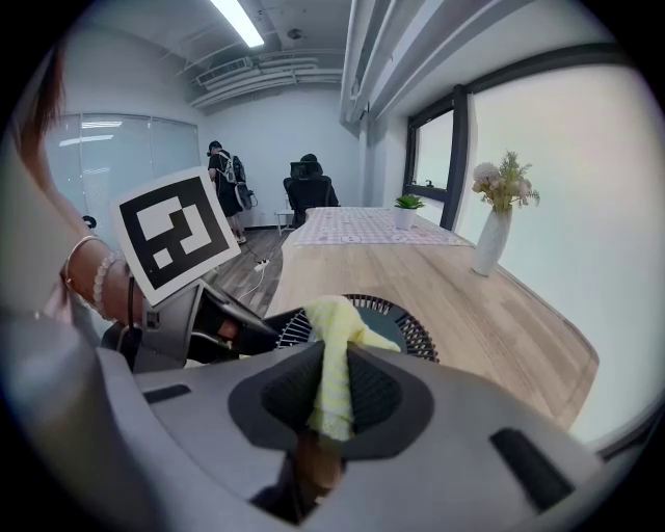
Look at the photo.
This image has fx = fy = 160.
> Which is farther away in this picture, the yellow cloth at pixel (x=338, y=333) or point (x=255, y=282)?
Point (x=255, y=282) is the more distant one.
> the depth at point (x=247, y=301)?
I'd say 136.0 centimeters.
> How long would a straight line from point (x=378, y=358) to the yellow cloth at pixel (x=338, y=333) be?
Around 3.5 centimeters.
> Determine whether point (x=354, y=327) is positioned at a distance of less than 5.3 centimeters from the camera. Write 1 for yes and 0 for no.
0
